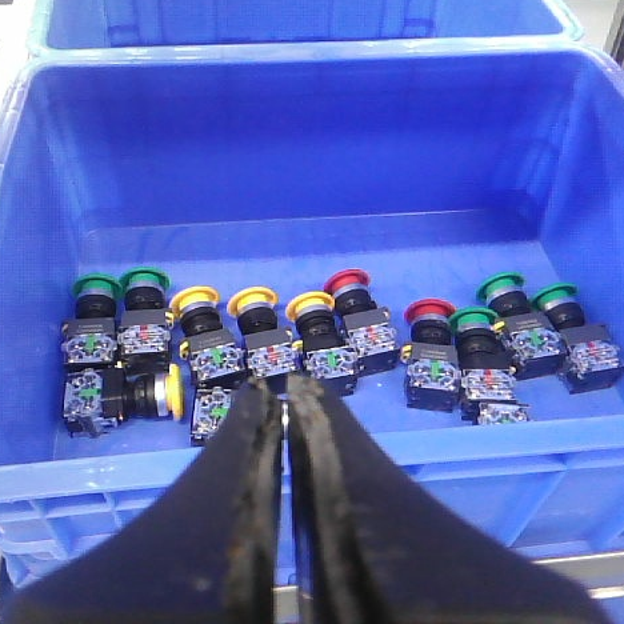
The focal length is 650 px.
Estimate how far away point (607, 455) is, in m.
0.29
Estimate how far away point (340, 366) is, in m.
0.46
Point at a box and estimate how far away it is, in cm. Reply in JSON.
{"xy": [90, 16], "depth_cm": 65.2}
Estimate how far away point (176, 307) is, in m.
0.49
